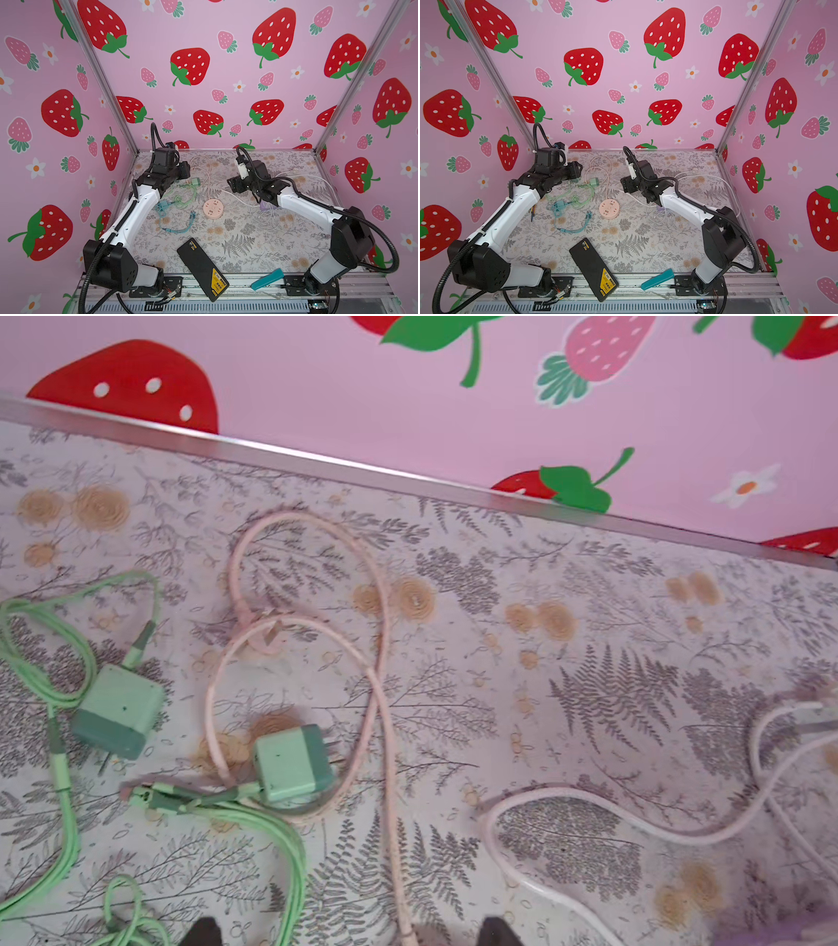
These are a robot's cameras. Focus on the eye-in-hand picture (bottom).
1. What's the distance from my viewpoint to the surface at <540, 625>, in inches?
About 18.7 in
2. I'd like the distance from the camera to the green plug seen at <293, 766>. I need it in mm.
About 310 mm
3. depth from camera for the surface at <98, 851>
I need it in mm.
About 267 mm
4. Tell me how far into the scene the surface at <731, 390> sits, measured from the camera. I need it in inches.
About 19.2 in
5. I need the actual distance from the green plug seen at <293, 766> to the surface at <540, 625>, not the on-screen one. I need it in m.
About 0.267 m
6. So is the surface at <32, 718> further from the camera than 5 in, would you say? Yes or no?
Yes
